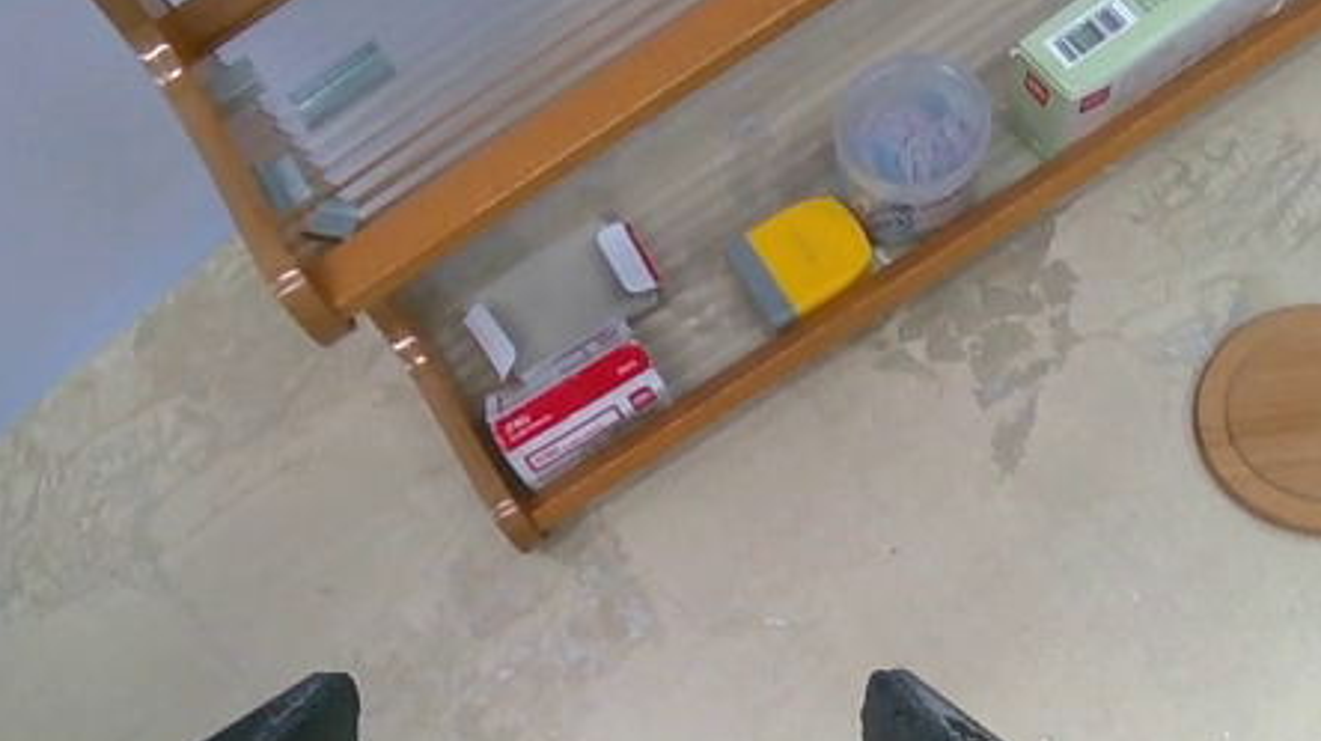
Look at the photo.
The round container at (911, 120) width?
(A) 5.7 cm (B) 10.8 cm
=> (A)
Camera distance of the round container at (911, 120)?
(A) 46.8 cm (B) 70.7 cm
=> (A)
